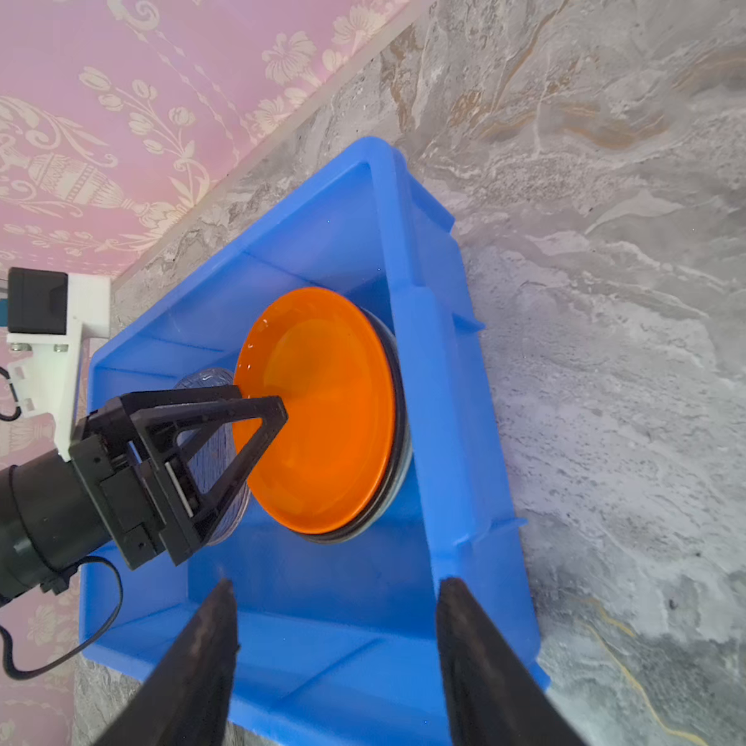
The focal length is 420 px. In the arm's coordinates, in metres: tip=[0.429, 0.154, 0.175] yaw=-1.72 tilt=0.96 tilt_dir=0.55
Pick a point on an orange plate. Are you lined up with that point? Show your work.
Orange plate: at (321, 414)
Spot straight below the gripper: (464, 560)
Gap right in the picture ≈ -0.124 m
Gap up in the picture ≈ 0.059 m
Picture right, in the arm's axes = (cos(yaw), sin(yaw)) = (cos(-1.72), sin(-1.72)) = (-0.149, -0.989)
Picture up, in the arm's axes = (-sin(yaw), cos(yaw)) = (0.989, -0.149)
Move = gap right × picture right + gap up × picture up = -0.124 × (-0.149, -0.989) + 0.059 × (0.989, -0.149) = (0.077, 0.114) m
Goal = tip + move = (0.429, 0.154) + (0.077, 0.114) = (0.506, 0.268) m
Length of the move = √(0.077² + 0.114²) = 0.138 m
Lined up (within 0.02 m)? 0.138 ≥ 0.02, so no
